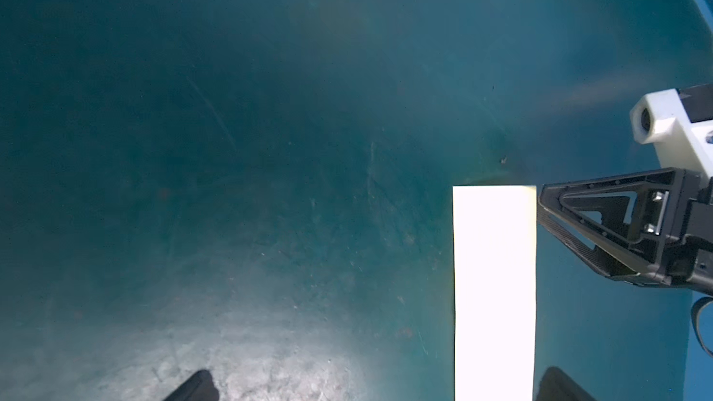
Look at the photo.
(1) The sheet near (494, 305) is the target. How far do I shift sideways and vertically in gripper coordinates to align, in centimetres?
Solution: 9.9 cm to the right, then 11.8 cm down
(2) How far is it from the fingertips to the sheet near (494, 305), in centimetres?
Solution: 20.5 cm
